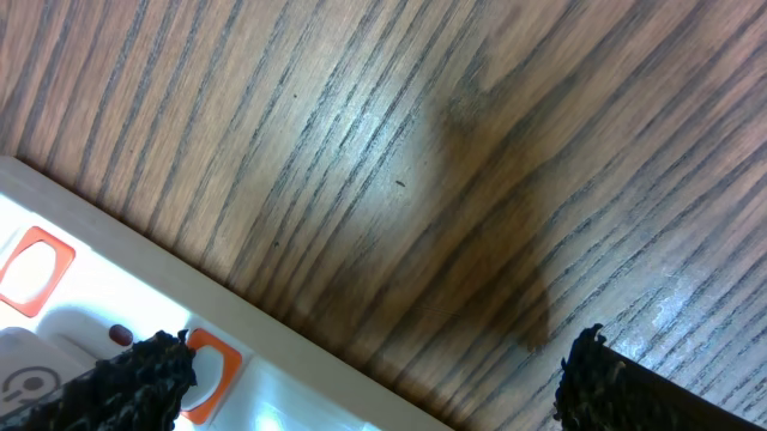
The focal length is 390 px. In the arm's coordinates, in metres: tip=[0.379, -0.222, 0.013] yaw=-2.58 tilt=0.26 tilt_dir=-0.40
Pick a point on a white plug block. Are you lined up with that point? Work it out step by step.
White plug block: pixel (209, 358)
Spot straight below the gripper: (390, 316)
Gap right in the picture ~ -0.047 m
Gap up in the picture ~ -0.006 m
Picture right, in the arm's axes = (cos(yaw), sin(yaw)) = (cos(-2.58), sin(-2.58)) = (-0.846, -0.533)
Picture up, in the arm's axes = (-sin(yaw), cos(yaw)) = (0.533, -0.846)
Move = gap right * picture right + gap up * picture up = -0.047 * (-0.846, -0.533) + (-0.006) * (0.533, -0.846) = (0.037, 0.030) m
New position = tip + move = (0.379, -0.222) + (0.037, 0.030) = (0.416, -0.192) m
Length of the move = sqrt(0.037**2 + 0.030**2) = 0.048 m
Lined up (within 0.02 m)? 0.048 >= 0.02, so no
